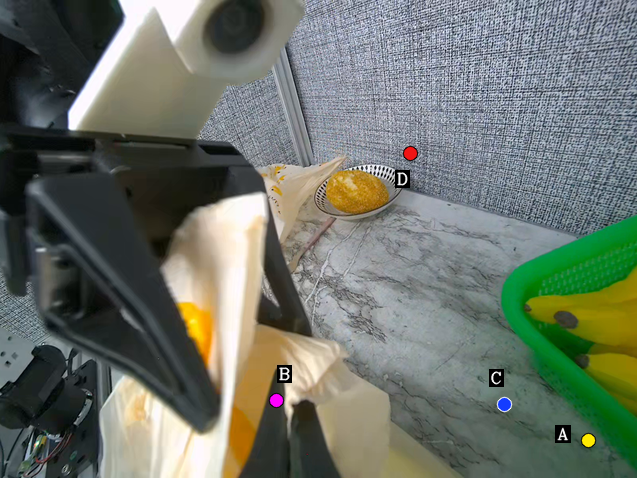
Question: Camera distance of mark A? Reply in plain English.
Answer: Somewhere near 290 millimeters.

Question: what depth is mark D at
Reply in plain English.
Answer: Estimated at 654 millimeters.

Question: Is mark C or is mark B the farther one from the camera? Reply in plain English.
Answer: Mark C lies farther out.

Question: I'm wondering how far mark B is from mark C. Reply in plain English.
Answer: Estimated: 351 millimeters.

